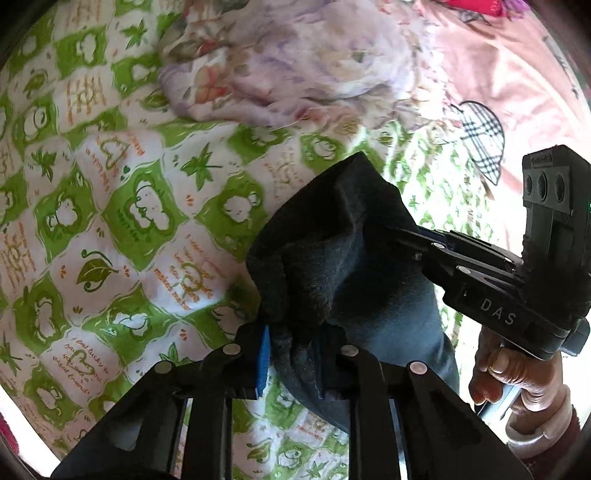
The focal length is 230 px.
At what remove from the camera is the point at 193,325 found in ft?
0.373

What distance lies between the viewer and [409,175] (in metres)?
0.230

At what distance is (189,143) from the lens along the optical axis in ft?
0.350

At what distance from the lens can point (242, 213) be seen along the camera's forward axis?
0.132 metres

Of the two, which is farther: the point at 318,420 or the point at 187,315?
the point at 318,420

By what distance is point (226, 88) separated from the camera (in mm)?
131

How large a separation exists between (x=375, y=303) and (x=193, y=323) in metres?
0.115

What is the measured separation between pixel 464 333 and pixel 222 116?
44.4cm

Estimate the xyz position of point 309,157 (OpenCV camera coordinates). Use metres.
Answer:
(0.014, -0.069, 0.163)

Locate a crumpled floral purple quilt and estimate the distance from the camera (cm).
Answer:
(303,66), 13.0 cm

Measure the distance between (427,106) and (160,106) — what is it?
0.346 metres

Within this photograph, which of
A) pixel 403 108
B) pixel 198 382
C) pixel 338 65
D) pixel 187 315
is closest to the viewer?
pixel 198 382

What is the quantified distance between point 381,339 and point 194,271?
0.443 feet

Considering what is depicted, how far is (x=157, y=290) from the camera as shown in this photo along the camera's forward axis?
0.099 meters

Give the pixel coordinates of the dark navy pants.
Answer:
[332,258]

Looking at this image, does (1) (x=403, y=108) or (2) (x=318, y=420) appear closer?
(2) (x=318, y=420)

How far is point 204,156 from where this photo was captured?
0.119 metres

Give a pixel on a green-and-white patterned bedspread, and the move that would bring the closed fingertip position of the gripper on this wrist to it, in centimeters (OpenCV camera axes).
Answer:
(110, 207), offset (-8.9, -5.5, -4.5)

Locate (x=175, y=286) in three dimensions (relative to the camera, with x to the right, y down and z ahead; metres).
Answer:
(-0.059, 0.020, 0.105)

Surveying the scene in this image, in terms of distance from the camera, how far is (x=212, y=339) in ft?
0.387
